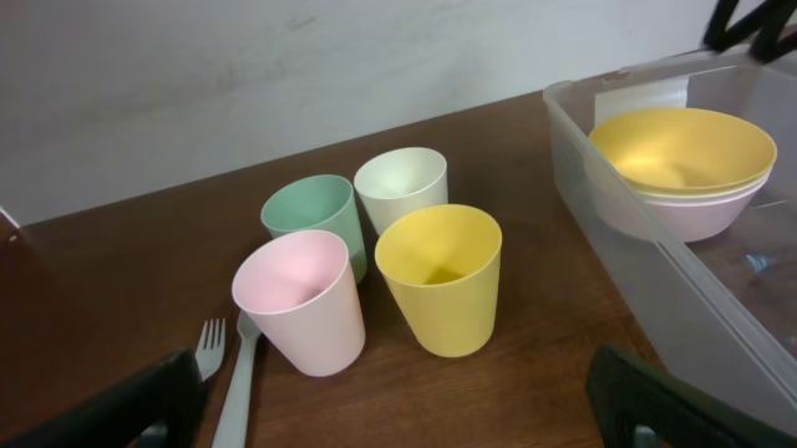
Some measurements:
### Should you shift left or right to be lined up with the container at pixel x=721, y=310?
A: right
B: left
A

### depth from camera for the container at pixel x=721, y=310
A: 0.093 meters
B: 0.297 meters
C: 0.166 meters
C

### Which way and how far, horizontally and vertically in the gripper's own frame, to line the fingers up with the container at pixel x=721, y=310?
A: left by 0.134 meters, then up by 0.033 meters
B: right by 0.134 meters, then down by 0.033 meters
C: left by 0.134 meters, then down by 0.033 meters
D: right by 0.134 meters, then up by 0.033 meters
B

